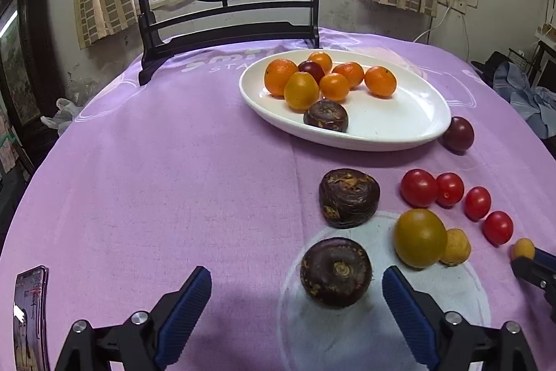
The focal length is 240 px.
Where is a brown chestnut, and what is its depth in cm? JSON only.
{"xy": [326, 115], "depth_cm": 20.4}
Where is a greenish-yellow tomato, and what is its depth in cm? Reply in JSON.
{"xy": [420, 238], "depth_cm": 13.1}
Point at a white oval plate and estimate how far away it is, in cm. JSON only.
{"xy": [396, 122], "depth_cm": 24.1}
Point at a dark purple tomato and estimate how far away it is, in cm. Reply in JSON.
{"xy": [459, 134], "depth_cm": 20.9}
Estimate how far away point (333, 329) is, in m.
0.127
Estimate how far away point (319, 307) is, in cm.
13.6
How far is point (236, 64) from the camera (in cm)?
33.6
